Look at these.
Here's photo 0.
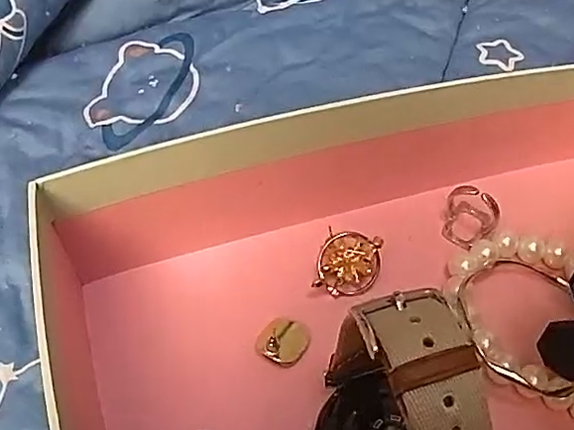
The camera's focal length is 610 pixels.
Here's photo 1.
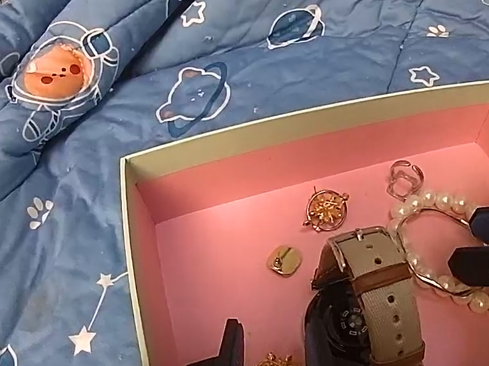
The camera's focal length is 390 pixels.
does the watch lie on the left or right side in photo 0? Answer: Right
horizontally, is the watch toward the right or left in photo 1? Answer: Right
